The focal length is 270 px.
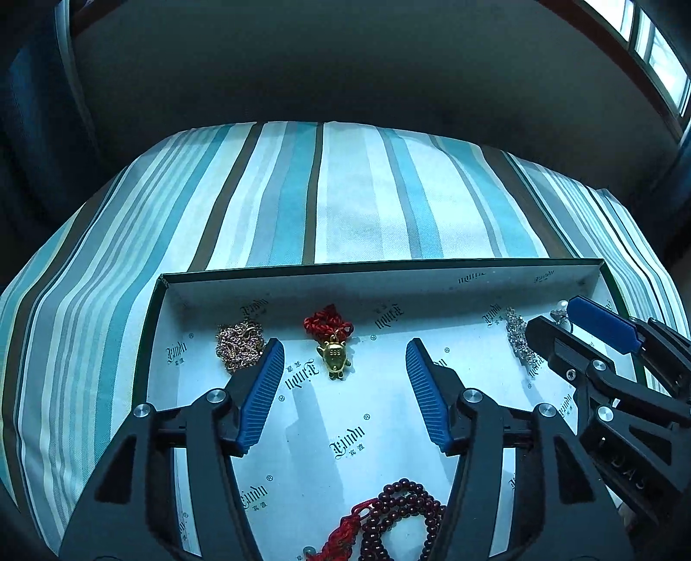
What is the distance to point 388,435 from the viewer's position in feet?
0.39

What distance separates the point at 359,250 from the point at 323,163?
0.12 m

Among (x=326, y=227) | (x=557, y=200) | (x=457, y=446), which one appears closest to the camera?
(x=457, y=446)

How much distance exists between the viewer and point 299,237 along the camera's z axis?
192 mm

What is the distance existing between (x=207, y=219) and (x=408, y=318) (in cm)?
18.7

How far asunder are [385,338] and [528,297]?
11.6 cm

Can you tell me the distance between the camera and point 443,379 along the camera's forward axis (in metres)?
0.09

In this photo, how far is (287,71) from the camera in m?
0.32

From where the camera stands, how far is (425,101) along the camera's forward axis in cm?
35.4

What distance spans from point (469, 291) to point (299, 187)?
16.2cm

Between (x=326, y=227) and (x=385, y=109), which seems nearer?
(x=326, y=227)

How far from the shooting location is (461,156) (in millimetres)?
284

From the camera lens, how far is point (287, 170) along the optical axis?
24.5 centimetres

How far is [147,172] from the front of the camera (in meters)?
0.25

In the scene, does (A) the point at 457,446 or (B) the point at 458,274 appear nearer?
(A) the point at 457,446

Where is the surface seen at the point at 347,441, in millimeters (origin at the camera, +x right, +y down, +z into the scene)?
(1, 81, 115)

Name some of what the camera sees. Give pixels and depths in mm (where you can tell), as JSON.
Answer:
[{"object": "gold charm", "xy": [334, 357], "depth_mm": 132}, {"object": "daylit window", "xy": [657, 52]}]

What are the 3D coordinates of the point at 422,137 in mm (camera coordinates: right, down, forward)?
(102, -187, 303)
